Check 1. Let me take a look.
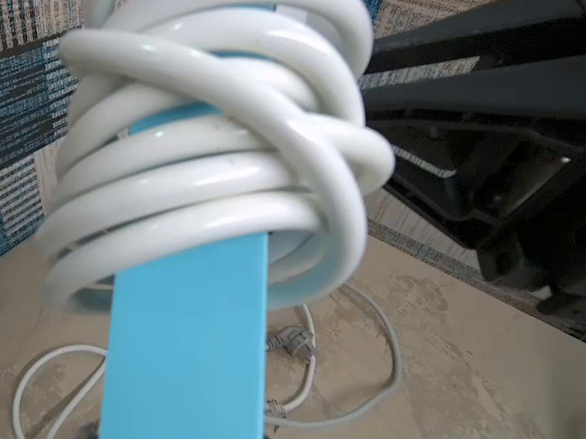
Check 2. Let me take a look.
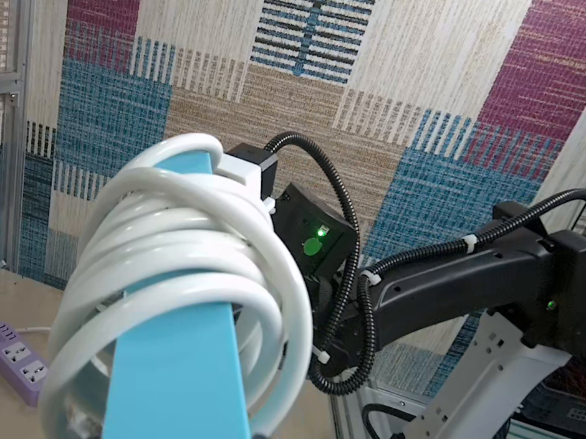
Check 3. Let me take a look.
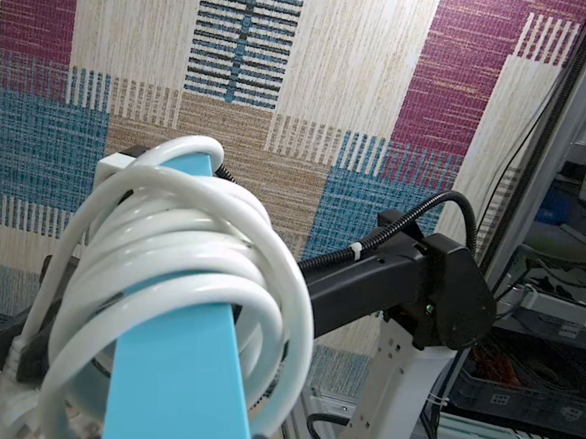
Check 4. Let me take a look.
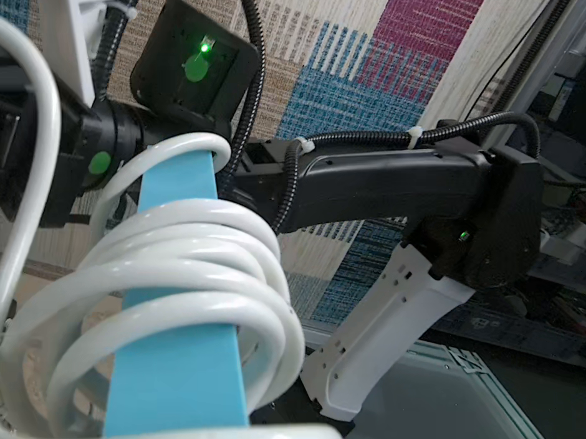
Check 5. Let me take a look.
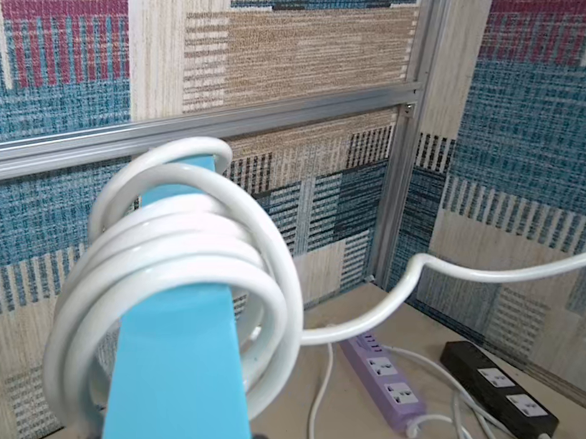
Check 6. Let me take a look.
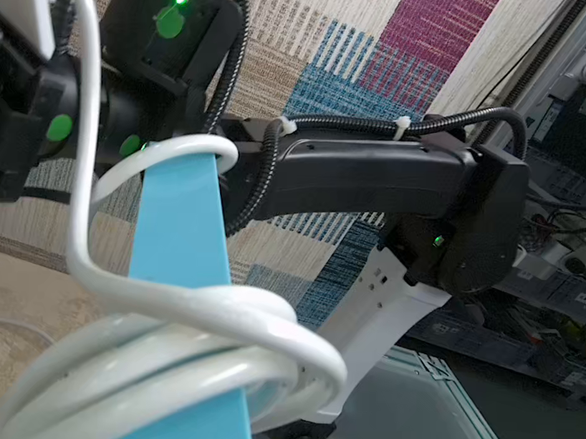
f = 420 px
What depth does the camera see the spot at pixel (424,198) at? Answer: Roughly 37.6 centimeters.
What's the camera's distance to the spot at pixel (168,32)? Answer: Roughly 22.9 centimeters.
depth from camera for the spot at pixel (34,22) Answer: Roughly 15.4 centimeters.
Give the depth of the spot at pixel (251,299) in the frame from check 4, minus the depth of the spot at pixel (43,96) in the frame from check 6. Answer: -4.4 centimeters.
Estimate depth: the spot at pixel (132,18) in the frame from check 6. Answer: Roughly 22.1 centimeters.
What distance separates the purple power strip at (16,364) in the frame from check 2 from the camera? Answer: Roughly 55.1 centimeters.
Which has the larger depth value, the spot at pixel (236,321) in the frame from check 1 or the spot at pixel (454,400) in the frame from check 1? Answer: The spot at pixel (454,400) in the frame from check 1.
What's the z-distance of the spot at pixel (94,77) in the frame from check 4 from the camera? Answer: Roughly 21.1 centimeters.
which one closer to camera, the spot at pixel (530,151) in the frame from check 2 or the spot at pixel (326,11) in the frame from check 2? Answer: The spot at pixel (326,11) in the frame from check 2.
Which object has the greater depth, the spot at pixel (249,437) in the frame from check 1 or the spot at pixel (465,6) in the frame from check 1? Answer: The spot at pixel (465,6) in the frame from check 1.
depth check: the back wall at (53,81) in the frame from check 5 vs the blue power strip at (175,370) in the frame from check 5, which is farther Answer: The back wall.
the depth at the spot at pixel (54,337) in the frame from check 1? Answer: Roughly 44.4 centimeters.
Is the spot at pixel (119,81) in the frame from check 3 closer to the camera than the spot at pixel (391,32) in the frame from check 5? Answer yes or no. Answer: Yes.
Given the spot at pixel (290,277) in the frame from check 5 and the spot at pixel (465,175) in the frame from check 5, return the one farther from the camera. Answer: The spot at pixel (465,175) in the frame from check 5.
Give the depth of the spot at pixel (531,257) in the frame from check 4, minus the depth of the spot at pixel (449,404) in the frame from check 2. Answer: -10.2 centimeters.
